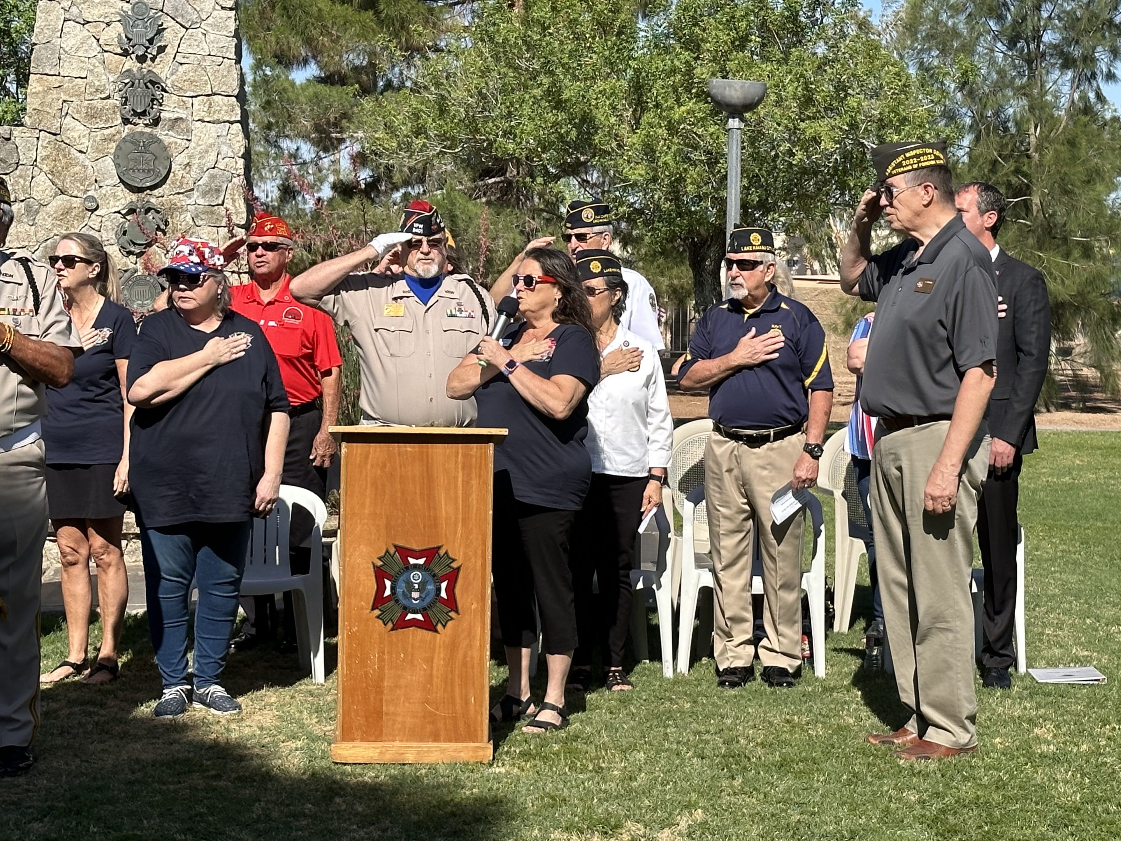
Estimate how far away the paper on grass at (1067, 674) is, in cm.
622.7
